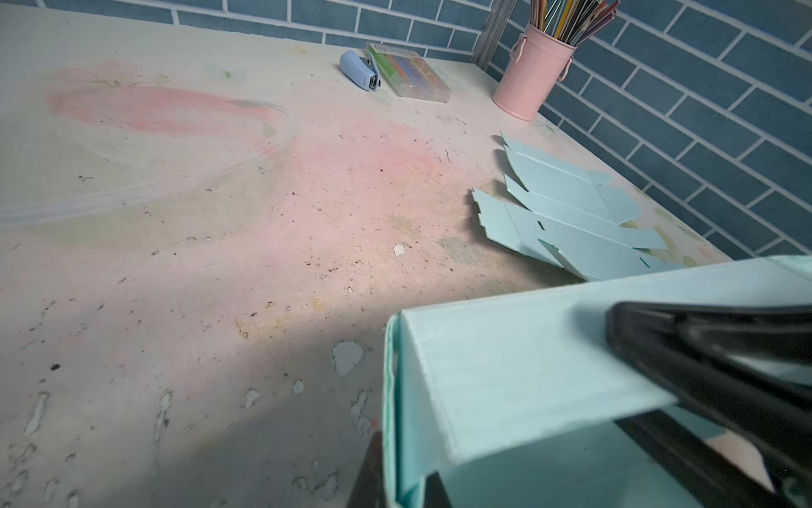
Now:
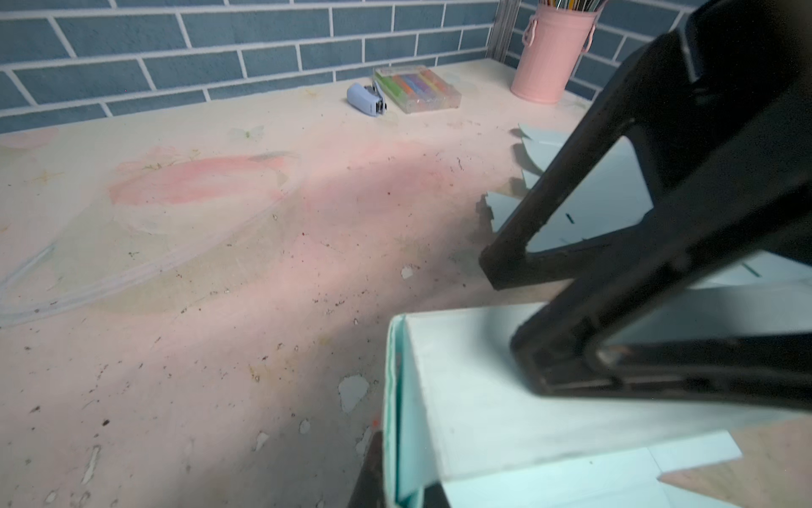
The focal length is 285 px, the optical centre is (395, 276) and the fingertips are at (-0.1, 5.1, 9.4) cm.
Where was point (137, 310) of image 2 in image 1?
[94, 244]
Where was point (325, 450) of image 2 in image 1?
[319, 410]
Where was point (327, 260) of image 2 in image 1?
[319, 224]
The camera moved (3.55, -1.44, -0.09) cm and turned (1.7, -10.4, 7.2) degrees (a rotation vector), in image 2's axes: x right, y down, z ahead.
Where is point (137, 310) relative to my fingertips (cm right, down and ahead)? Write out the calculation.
Same point in image 1: (94, 244)
Lens distortion: small
Without the rotation = (94, 244) rotated by (-1.7, 10.4, -7.2) degrees = (186, 286)
Shift in x = 186 - 137 = 49 px
Pixels from centre = 186 - 395 = -209 px
Depth = (focal length * move right - pixels from centre * move ahead) / shift = (285 * 3.55 - (-209) * (-0.09)) / 49 = (1011.75 - 18.81) / 49 = 992.94 / 49 = 20.3 cm
Right of the camera ~ -18.4 cm
Down from the camera ~ 2.2 cm
Offset = (right, down, depth) - fingertips = (-18.4, 2.2, 20.3) - (-0.1, 5.1, 9.4) = (-18.3, -2.9, 10.9) cm
Between the fingers? no
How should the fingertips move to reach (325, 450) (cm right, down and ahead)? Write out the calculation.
Same point in image 1: (319, 410)
Lens distortion: small
Without the rotation = (319, 410) rotated by (-1.7, 10.4, -7.2) degrees = (389, 422)
Shift in x = 389 - 325 = 64 px
Pixels from centre = 389 - 395 = -6 px
Depth = (focal length * move right - pixels from centre * move ahead) / shift = (285 * 3.55 - (-6) * (-0.09)) / 64 = (1011.75 - 0.54) / 64 = 1011.21 / 64 = 15.8 cm
Right of the camera ~ -3.9 cm
Down from the camera ~ 8.9 cm
Offset = (right, down, depth) - fingertips = (-3.9, 8.9, 15.8) - (-0.1, 5.1, 9.4) = (-3.8, 3.8, 6.4) cm
Between the fingers? no
